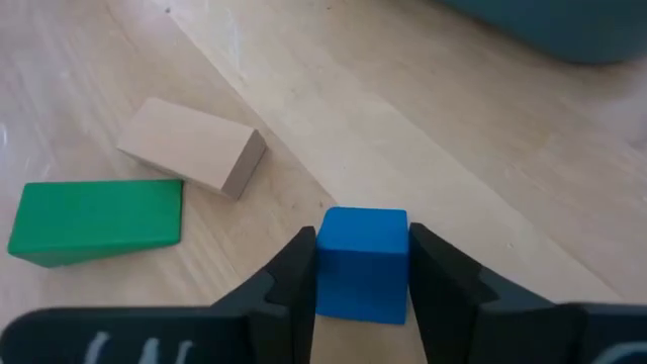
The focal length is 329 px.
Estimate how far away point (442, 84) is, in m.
0.141
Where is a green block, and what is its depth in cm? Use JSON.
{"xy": [96, 222], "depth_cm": 12.9}
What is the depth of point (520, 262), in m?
0.109
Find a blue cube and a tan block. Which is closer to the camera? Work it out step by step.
Blue cube: pixel (362, 264), depth ≈ 10.0 cm
Tan block: pixel (191, 146), depth ≈ 13.7 cm
Comparison: 10.0 < 13.7
Closer to the camera: blue cube
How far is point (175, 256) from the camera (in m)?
0.134
